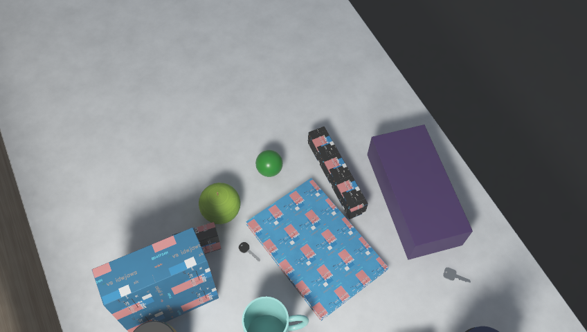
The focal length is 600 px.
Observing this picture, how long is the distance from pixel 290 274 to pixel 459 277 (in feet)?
1.073

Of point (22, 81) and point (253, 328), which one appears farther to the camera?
point (22, 81)

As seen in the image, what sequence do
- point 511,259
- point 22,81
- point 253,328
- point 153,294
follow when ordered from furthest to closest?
1. point 22,81
2. point 511,259
3. point 253,328
4. point 153,294

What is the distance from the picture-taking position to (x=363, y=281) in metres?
1.132

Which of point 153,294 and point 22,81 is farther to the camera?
point 22,81

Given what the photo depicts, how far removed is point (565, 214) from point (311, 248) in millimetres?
1214

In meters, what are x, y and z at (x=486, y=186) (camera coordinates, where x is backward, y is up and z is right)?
(-2.048, -0.070, 0.660)

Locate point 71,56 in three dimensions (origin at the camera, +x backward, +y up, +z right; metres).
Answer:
(-1.396, 0.256, -0.517)

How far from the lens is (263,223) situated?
1186mm

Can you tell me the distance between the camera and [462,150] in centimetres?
211.5

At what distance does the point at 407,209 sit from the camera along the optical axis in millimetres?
1140

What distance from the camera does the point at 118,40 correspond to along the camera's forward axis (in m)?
1.421

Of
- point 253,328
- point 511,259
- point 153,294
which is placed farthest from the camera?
point 511,259

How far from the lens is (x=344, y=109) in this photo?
1.338 metres

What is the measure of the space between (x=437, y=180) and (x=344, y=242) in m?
0.219

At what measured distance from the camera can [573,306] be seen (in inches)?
72.94

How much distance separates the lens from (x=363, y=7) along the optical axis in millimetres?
2431

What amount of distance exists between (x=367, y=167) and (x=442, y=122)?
3.256 feet

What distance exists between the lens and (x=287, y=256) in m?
1.153

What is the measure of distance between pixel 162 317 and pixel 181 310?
1.46 inches

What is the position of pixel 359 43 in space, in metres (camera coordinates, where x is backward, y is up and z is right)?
(-1.430, 0.292, 0.158)

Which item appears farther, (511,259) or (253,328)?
(511,259)

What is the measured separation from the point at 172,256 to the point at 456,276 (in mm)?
552
